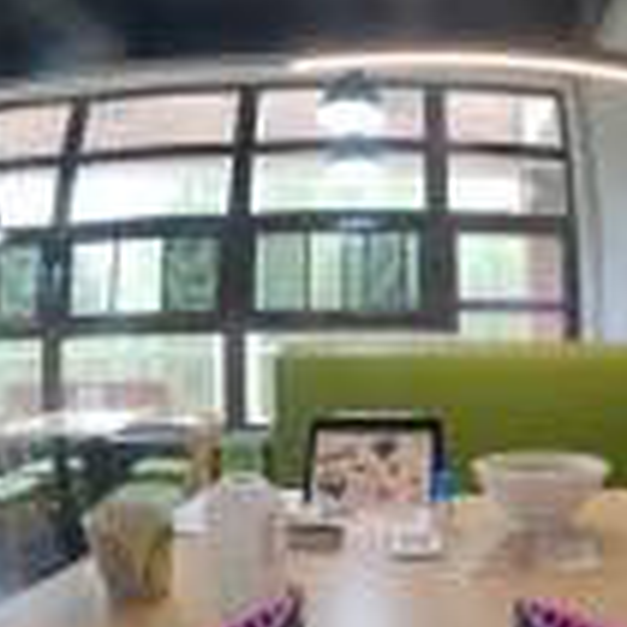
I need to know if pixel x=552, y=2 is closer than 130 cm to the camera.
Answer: No
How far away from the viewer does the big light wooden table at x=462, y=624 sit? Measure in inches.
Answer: Roughly 15.4 in.
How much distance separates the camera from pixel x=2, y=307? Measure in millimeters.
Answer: 3287 mm.
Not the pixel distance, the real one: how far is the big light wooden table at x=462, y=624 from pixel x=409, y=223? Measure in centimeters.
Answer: Just about 295.8 cm.
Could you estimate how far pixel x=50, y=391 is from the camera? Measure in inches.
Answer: Roughly 128.1 in from the viewpoint.
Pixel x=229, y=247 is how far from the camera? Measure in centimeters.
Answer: About 329.5 cm.
